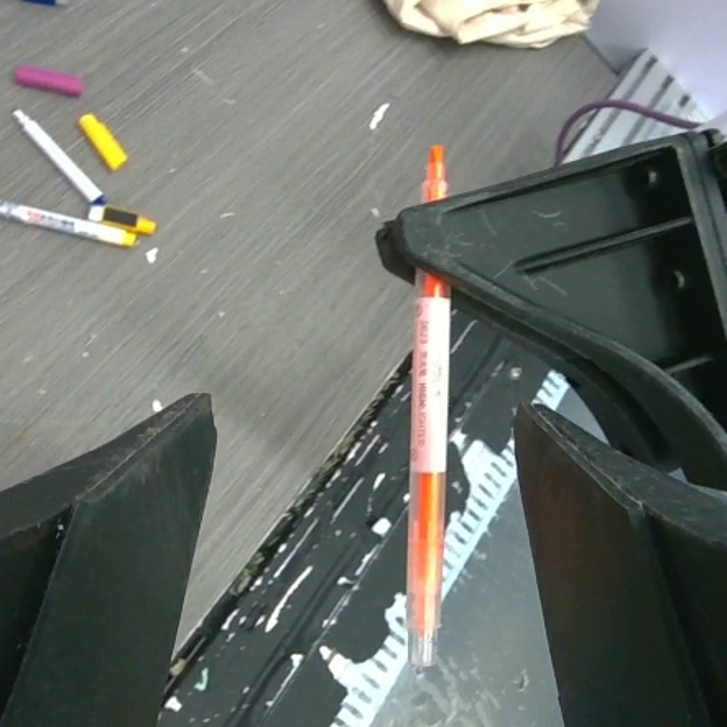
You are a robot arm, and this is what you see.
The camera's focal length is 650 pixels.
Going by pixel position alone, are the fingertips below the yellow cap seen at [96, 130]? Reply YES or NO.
YES.

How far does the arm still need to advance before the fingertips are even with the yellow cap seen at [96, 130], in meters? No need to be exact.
Approximately 0.31 meters.

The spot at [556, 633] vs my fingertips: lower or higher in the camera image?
The spot at [556, 633] is lower in the camera image.

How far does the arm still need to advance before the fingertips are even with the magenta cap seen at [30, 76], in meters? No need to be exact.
Approximately 0.33 meters.

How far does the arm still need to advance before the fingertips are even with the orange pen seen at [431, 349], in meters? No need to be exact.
Approximately 0.03 meters.

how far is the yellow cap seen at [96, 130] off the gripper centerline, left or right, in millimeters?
192 millimeters left or so.

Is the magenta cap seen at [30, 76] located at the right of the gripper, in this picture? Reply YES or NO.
NO

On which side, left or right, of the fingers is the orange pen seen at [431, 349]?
Right for the orange pen seen at [431, 349].

